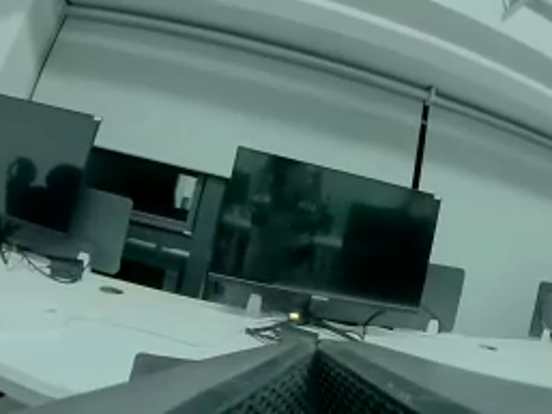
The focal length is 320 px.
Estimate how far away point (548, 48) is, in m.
1.186
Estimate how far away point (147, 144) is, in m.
1.188
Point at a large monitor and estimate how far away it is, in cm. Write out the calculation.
Location: (316, 230)
Edge pixels: (221, 210), (429, 256)
Size in the image = √((429 − 221)² + (256 − 210)²) = 213 px
Real size ≈ 59.9 cm
Depth = focal length × real size ÷ size in the image = 320 × 59.9 ÷ 213 = 90.0 cm
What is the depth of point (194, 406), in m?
0.062
